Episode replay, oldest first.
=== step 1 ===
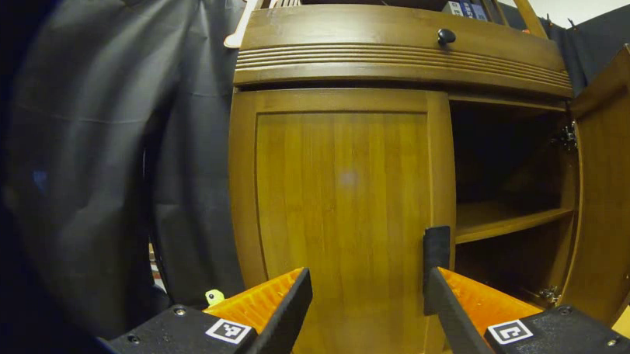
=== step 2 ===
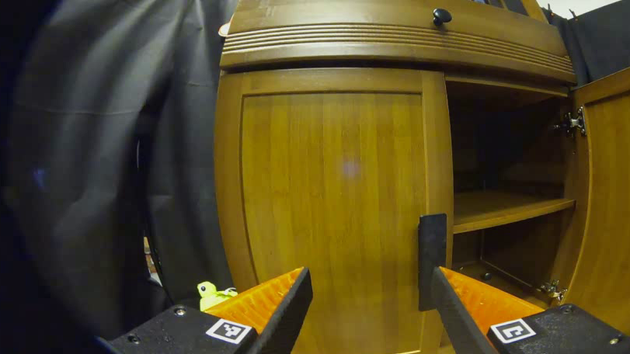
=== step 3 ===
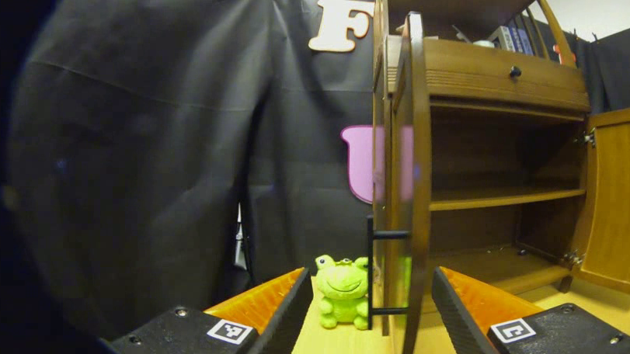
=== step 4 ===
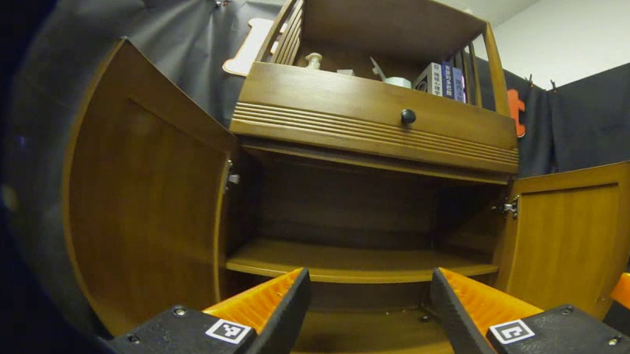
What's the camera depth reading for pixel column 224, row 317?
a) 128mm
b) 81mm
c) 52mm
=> b
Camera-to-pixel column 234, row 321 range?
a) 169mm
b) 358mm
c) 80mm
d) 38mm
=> c
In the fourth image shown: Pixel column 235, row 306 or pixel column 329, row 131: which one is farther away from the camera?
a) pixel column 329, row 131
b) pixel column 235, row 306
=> a
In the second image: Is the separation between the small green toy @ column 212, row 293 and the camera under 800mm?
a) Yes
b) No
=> a
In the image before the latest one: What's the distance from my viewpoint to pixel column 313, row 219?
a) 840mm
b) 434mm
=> a
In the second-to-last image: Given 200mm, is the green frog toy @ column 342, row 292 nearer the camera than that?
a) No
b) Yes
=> a
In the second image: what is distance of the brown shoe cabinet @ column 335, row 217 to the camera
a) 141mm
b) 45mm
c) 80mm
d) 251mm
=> d
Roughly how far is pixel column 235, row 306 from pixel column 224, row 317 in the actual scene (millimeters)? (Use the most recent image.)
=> 11mm.
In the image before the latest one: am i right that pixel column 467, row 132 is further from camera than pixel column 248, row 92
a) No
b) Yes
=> a
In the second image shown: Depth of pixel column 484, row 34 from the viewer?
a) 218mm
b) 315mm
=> a
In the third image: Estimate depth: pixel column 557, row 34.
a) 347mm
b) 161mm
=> a
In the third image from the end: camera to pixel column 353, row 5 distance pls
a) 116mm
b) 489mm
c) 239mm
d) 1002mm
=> c
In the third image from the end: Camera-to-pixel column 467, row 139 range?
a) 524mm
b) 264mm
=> a
